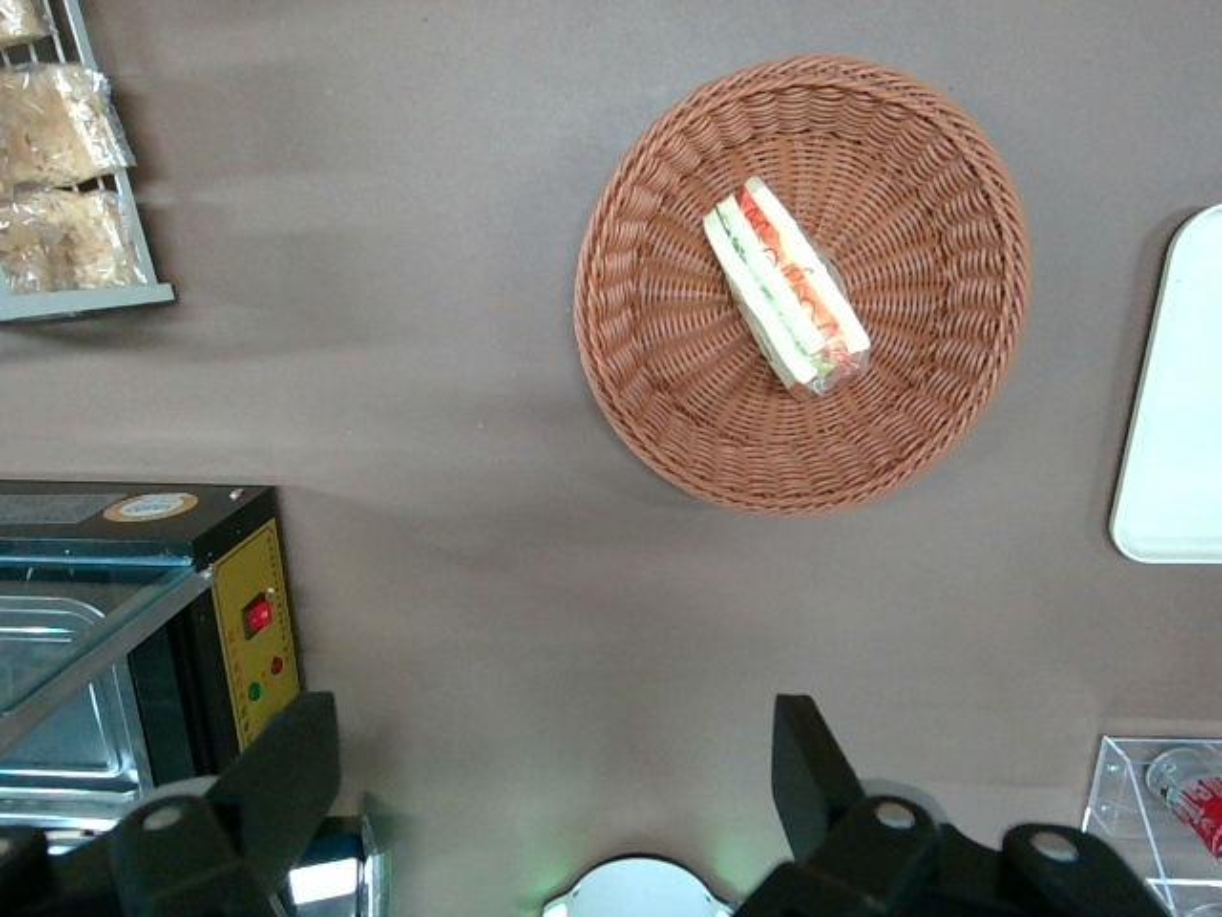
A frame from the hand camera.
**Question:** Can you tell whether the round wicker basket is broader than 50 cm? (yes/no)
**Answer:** no

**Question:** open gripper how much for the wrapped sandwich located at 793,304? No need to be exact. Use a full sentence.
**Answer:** The real width of the wrapped sandwich located at 793,304 is roughly 6 cm.

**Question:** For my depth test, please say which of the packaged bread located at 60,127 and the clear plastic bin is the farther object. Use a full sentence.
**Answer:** Between the packaged bread located at 60,127 and the clear plastic bin, the more distant from the lens is the clear plastic bin.

